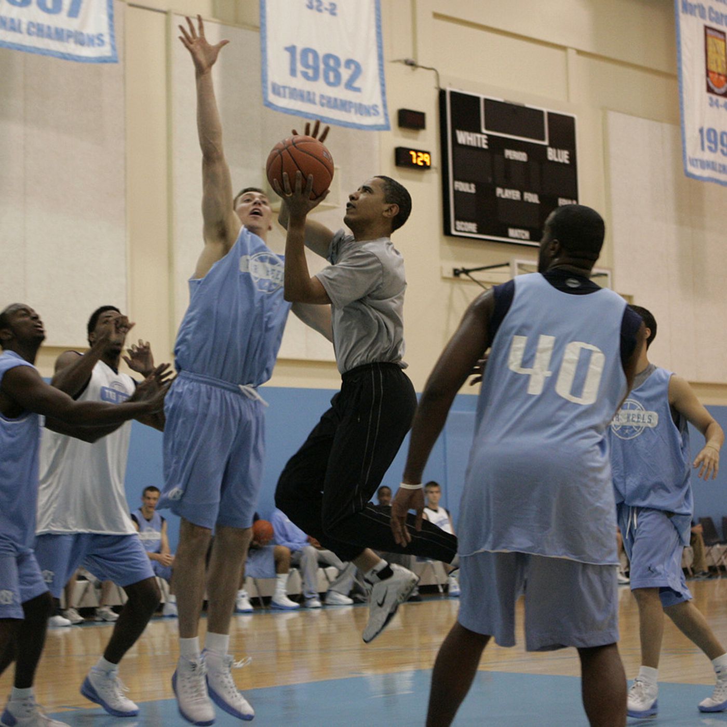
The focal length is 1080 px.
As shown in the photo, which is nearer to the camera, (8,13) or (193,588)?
(193,588)

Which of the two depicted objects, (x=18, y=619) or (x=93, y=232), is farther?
(x=93, y=232)

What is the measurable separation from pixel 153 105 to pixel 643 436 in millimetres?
9142

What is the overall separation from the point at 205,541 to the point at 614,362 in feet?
6.78

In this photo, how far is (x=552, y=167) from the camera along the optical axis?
15320 mm

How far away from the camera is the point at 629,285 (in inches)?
645

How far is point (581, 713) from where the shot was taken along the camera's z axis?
4754mm

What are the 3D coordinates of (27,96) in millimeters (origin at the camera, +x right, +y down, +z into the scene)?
(-3709, -2946, 11891)

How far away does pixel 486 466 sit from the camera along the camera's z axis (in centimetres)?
315

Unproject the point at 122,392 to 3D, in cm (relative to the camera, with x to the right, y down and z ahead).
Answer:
(-125, 15, 559)

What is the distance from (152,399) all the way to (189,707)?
127 centimetres

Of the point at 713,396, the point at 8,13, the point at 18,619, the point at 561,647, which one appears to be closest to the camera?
the point at 561,647

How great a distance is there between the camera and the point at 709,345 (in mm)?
17453

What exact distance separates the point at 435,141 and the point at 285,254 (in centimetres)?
1129

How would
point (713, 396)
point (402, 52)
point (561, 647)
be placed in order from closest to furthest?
point (561, 647), point (402, 52), point (713, 396)

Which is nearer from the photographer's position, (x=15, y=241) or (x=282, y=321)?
(x=282, y=321)

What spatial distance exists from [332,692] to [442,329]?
31.3 ft

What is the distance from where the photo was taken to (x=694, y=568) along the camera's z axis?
15.8m

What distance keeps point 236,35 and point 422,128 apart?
9.41ft

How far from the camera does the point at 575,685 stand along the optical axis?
5.61m

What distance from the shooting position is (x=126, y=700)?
16.4 ft

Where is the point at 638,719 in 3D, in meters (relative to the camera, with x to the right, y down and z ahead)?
(1.21, 1.57, 4.75)

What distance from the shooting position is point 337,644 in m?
8.10
